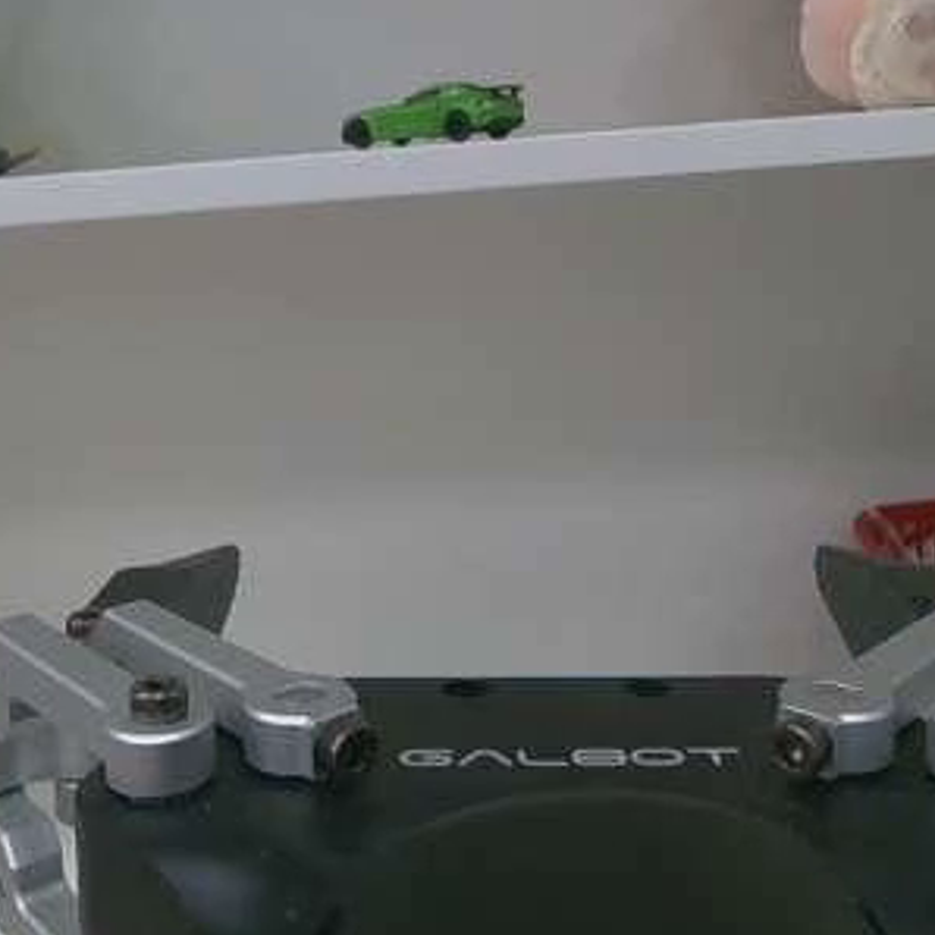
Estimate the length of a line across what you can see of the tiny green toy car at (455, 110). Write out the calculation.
Physical span ≈ 7.8 cm
Endpoints: (348, 121), (526, 104)
Apparent span = √((526 - 348)² + (121 - 104)²) = 179 px
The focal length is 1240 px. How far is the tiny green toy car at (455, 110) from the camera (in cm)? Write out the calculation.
Depth = focal length · physical span / apparent span = 1240 · 7.8 / 179 = 54.0 cm
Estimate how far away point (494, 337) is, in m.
0.72
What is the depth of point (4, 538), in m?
0.74
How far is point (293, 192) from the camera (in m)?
0.47
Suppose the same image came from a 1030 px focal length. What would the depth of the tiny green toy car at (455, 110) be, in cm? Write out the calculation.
Depth = focal length · physical span / apparent span = 1030 · 7.8 / 179 = 44.9 cm
